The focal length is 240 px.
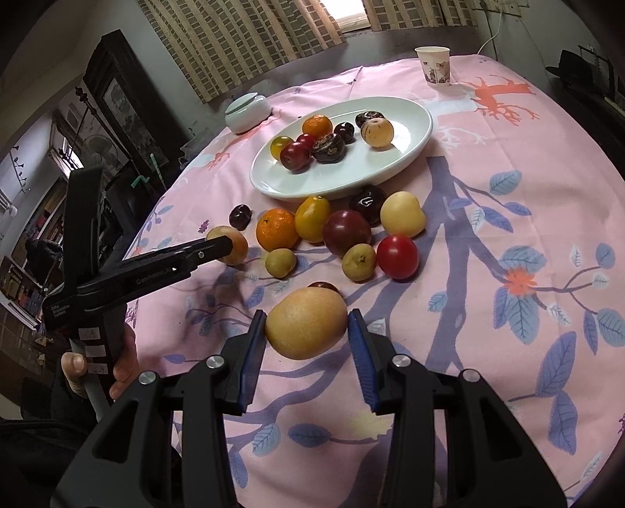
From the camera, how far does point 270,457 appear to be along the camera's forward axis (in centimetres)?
10.9

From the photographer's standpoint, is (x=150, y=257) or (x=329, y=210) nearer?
(x=150, y=257)

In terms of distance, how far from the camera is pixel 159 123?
1.285 metres

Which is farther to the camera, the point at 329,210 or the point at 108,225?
the point at 108,225

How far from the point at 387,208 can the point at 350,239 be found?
4.0 centimetres

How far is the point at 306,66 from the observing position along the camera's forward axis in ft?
3.148

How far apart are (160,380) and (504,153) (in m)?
0.330

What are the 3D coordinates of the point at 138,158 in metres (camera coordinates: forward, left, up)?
(1.504, 1.418, 0.801)

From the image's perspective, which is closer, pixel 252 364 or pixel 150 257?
pixel 252 364

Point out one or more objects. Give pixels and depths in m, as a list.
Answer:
- yellow-orange pear-like fruit [306,323]: 0.103 m

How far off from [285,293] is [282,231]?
0.190 ft

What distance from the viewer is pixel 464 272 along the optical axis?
150mm

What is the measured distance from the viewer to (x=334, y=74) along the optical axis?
0.964 m

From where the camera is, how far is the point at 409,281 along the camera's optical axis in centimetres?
16.7

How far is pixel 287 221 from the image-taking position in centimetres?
22.6

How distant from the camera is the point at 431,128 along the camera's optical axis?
0.212 meters

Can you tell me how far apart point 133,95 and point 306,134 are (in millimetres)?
1646

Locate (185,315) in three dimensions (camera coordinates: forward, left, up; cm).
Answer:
(25.0, 14.6, -7.1)
